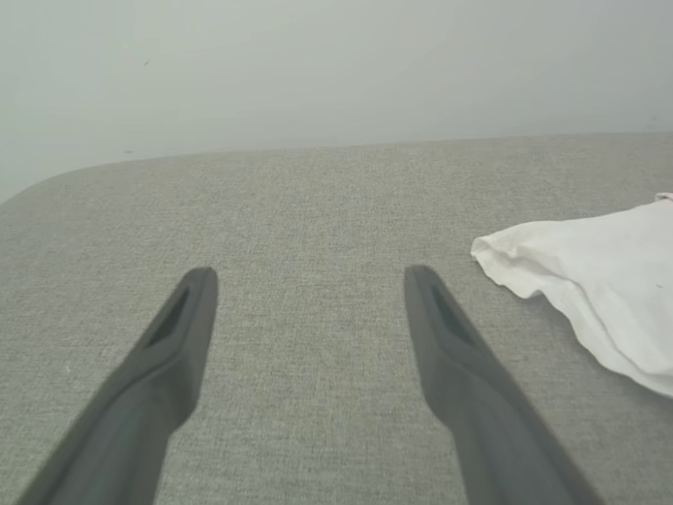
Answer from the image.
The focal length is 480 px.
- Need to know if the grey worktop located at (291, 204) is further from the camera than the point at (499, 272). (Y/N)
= Y
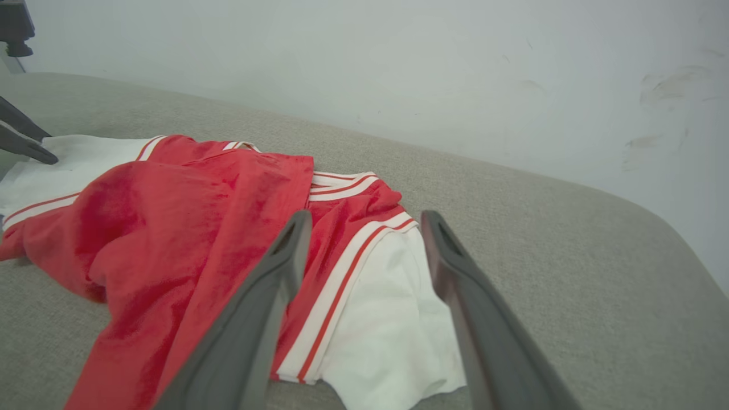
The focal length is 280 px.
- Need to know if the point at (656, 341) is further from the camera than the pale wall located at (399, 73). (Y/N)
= N
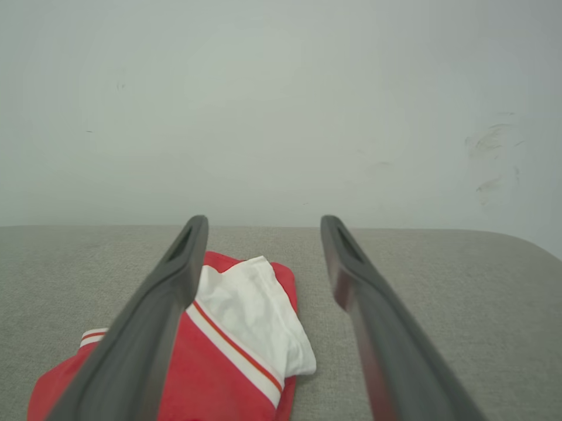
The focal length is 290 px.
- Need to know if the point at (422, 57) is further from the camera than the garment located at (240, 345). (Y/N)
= Y
